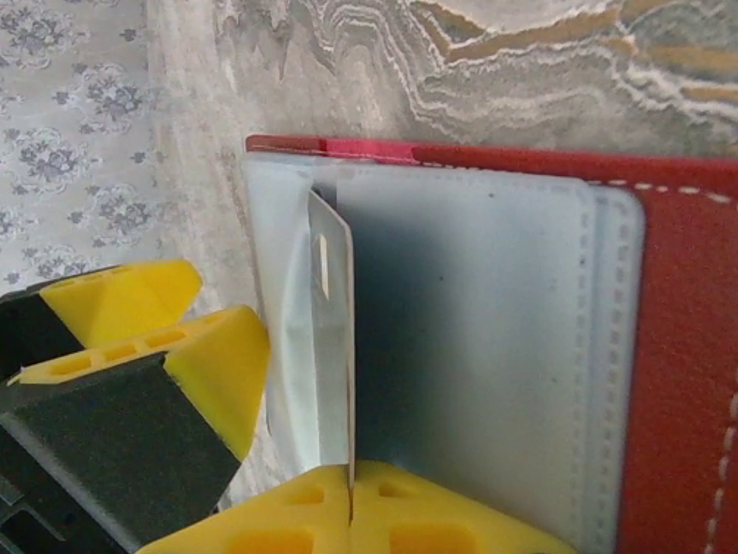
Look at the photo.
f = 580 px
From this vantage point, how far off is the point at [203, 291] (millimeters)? around 342 millimeters
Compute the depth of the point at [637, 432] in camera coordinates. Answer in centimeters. around 5.9 centimeters
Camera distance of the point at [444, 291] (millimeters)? around 85 millimeters
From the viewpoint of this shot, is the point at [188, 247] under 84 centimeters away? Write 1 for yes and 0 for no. 1
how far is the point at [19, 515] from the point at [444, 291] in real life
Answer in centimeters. around 11.9 centimeters
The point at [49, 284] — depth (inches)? around 9.1 inches
